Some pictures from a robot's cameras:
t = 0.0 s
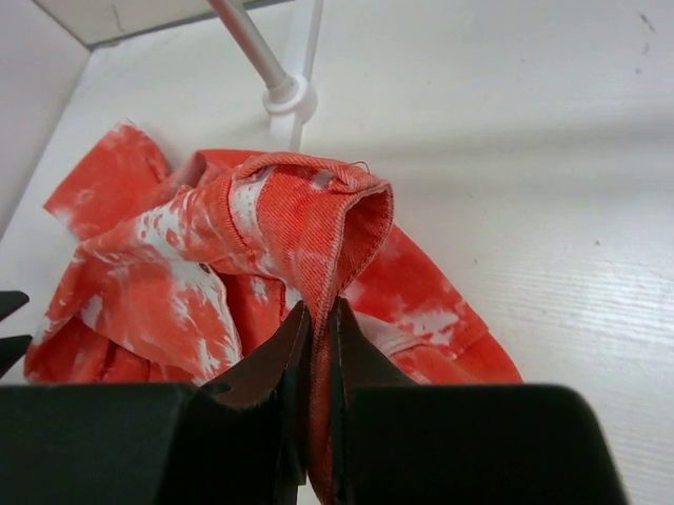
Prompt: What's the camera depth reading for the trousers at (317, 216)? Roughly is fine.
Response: 130 millimetres

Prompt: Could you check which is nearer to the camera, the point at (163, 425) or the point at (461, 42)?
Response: The point at (163, 425)

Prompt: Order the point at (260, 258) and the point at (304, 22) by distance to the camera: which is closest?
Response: The point at (260, 258)

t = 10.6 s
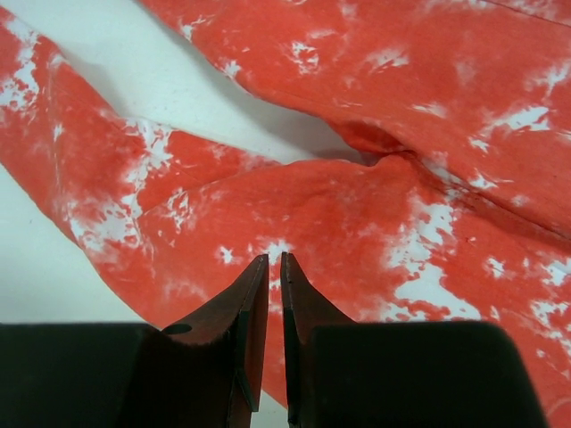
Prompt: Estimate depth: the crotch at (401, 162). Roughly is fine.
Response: 241 millimetres

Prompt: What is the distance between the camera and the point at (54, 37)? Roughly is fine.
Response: 435 millimetres

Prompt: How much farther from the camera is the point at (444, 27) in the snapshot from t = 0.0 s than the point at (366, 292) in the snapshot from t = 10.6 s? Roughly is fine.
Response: 179 millimetres

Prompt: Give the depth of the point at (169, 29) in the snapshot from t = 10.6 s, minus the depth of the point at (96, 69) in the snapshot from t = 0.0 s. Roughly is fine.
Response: -341 millimetres

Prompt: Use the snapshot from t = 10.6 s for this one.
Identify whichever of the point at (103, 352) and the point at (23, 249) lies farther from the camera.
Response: The point at (23, 249)

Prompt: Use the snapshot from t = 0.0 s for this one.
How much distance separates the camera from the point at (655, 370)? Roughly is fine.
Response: 261 millimetres

